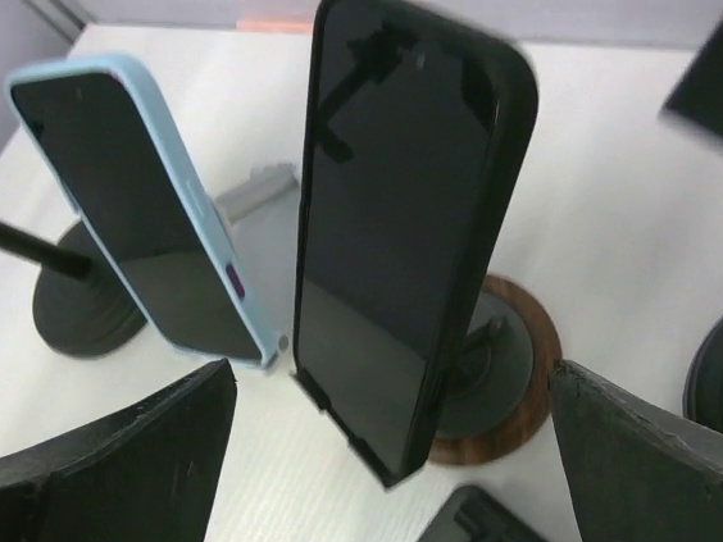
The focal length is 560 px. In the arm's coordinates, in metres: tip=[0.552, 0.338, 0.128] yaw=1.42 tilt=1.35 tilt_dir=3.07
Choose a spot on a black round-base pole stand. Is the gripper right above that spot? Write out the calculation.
Black round-base pole stand: at (495, 415)
Where the gripper would land: (422, 399)
Error right in the picture ≈ 0.009 m
Error up in the picture ≈ 0.012 m, after correcting for the viewing angle (in raw pixels, the point is below the landing spot)
Picture right, in the arm's axes = (cos(yaw), sin(yaw)) = (cos(1.42), sin(1.42)) = (0.150, 0.989)
Picture up, in the arm's axes = (-sin(yaw), cos(yaw)) = (-0.989, 0.150)
Move = error right * picture right + error up * picture up = 0.009 * (0.150, 0.989) + 0.012 * (-0.989, 0.150) = (-0.011, 0.011) m
Goal = tip + move = (0.552, 0.338) + (-0.011, 0.011) = (0.541, 0.349) m
Length of the move = sqrt((-0.011)^2 + 0.011^2) = 0.016 m
Lined up (within 0.02 m)? 0.016 < 0.02, so yes
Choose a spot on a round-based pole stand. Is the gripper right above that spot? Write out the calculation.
Round-based pole stand: at (87, 314)
Where the gripper would land: (422, 399)
Error right in the picture ≈ -0.246 m
Error up in the picture ≈ 0.101 m
Picture right, in the arm's axes = (cos(yaw), sin(yaw)) = (cos(1.42), sin(1.42)) = (0.150, 0.989)
Picture up, in the arm's axes = (-sin(yaw), cos(yaw)) = (-0.989, 0.150)
Move = error right * picture right + error up * picture up = -0.246 * (0.150, 0.989) + 0.101 * (-0.989, 0.150) = (-0.137, -0.228) m
Goal = tip + move = (0.552, 0.338) + (-0.137, -0.228) = (0.415, 0.110) m
Length of the move = sqrt((-0.137)^2 + (-0.228)^2) = 0.266 m
Lined up (within 0.02 m)? 0.266 >= 0.02, so no
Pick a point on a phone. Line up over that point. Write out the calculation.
Phone: at (423, 92)
Where the gripper would land: (422, 399)
Error right in the picture ≈ 0.024 m
Error up in the picture ≈ 0.055 m
Picture right, in the arm's axes = (cos(yaw), sin(yaw)) = (cos(1.42), sin(1.42)) = (0.150, 0.989)
Picture up, in the arm's axes = (-sin(yaw), cos(yaw)) = (-0.989, 0.150)
Move = error right * picture right + error up * picture up = 0.024 * (0.150, 0.989) + 0.055 * (-0.989, 0.150) = (-0.051, 0.032) m
Goal = tip + move = (0.552, 0.338) + (-0.051, 0.032) = (0.501, 0.370) m
Length of the move = sqrt((-0.051)^2 + 0.032^2) = 0.060 m
Lined up before the move (within 0.02 m)? 0.060 >= 0.02, so no
